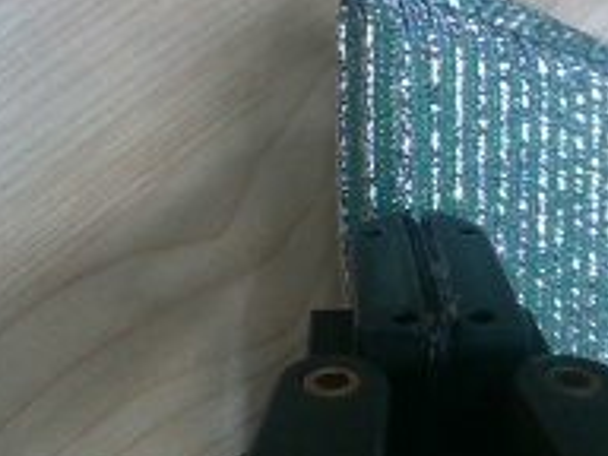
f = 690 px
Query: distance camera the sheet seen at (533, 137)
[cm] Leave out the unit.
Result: 14.7
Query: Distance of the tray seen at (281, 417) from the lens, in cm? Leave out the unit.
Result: Not in this picture.
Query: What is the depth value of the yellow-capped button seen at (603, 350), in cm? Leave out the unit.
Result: Not found.
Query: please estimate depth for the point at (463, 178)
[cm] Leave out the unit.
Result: 13.9
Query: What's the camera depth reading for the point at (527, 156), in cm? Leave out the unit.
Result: 14.6
